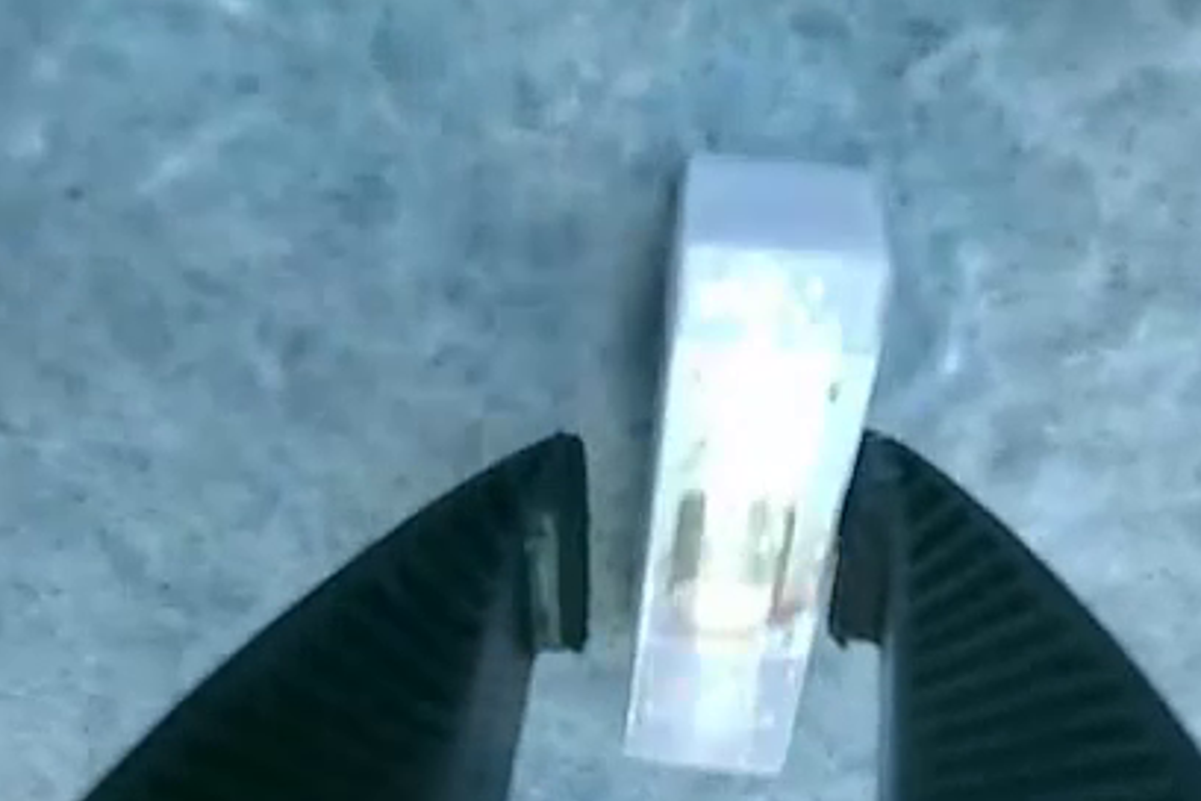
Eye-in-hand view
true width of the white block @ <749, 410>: 1.6 cm
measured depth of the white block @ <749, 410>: 11.0 cm
